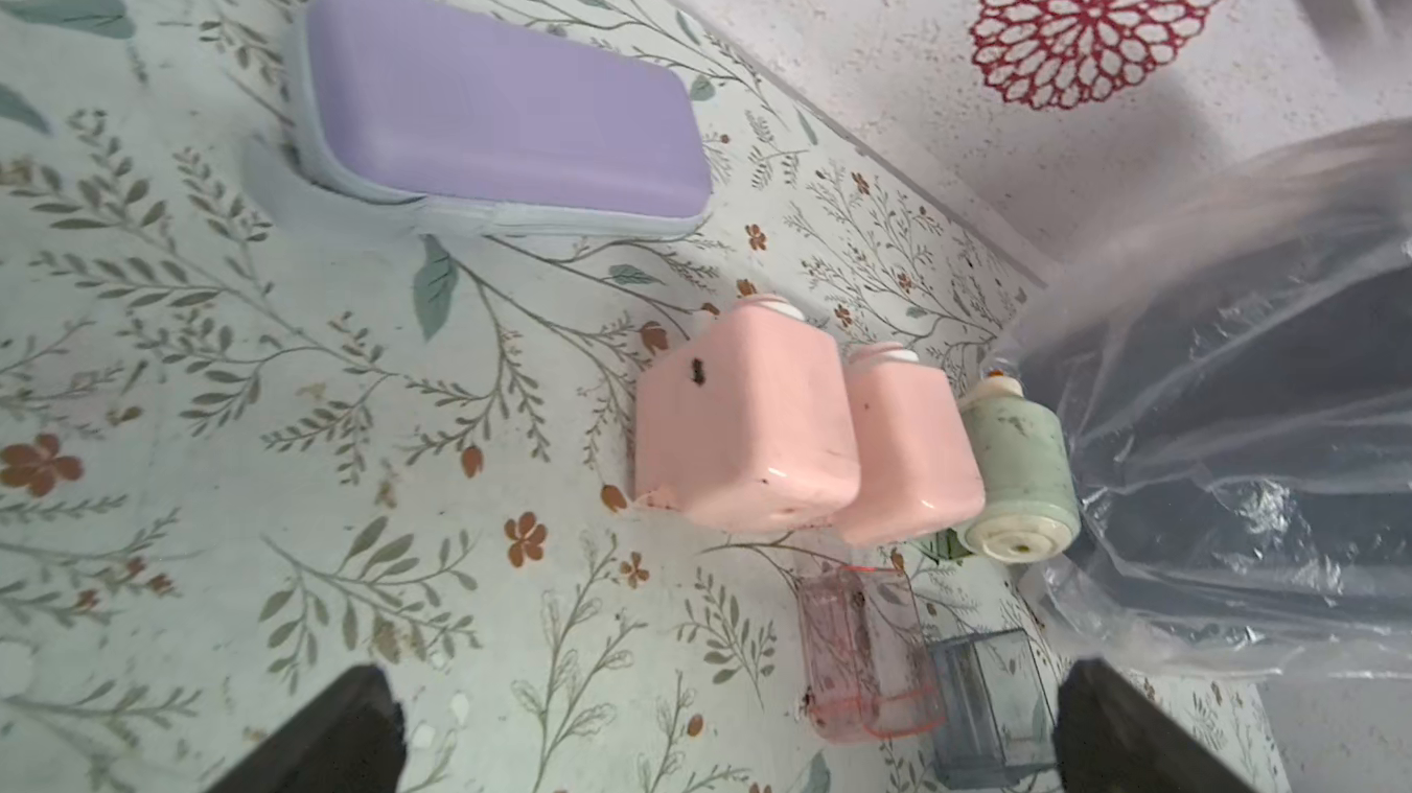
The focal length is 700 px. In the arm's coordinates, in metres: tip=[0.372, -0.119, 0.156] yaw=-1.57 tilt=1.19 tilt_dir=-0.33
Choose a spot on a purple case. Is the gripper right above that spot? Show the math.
Purple case: pixel (499, 116)
Spot straight below the gripper: (392, 758)
Gap right in the picture ≈ -0.028 m (measured parallel to the ground, though from here the point appears right of the landing spot)
Gap up in the picture ≈ 0.176 m
Picture right, in the arm's axes = (cos(yaw), sin(yaw)) = (cos(-1.57), sin(-1.57)) = (0.001, -1.000)
Picture up, in the arm's axes = (-sin(yaw), cos(yaw)) = (1.000, 0.001)
Move = gap right * picture right + gap up * picture up = -0.028 * (0.001, -1.000) + 0.176 * (1.000, 0.001) = (0.176, 0.028) m
Target = tip + move = (0.372, -0.119) + (0.176, 0.028) = (0.548, -0.091) m
Distance to move = sqrt(0.176^2 + 0.028^2) = 0.178 m
Lined up (within 0.02 m)? 0.178 >= 0.02, so no
